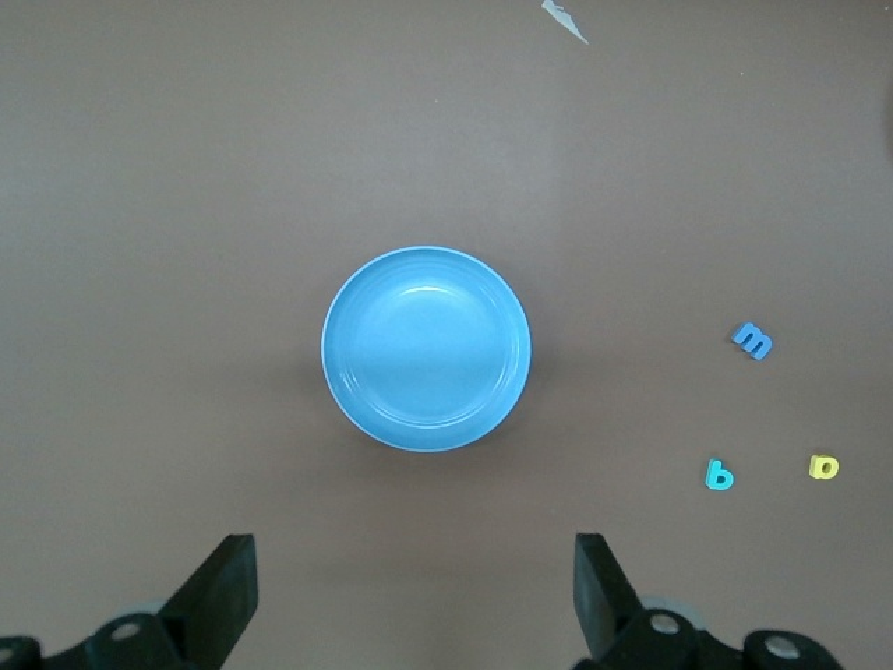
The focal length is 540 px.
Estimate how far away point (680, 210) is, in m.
0.518
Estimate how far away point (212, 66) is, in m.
0.492
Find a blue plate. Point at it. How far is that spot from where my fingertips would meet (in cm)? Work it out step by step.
Where the fingertips would meet: pixel (417, 545), depth ~ 16.4 cm
Blue plate: pixel (426, 334), depth ~ 52.8 cm
Ahead = object depth - fingertip depth = 52.8 - 16.4 = 36.4 cm
Right of the fingertips ~ -1.4 cm
Down from the fingertips ~ -6.9 cm
Total distance = sqrt(ahead**2 + right**2 + down**2) = sqrt(36.4**2 + (-1.4)**2 + (-6.9)**2) = 37.1 cm
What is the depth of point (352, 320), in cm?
51.7
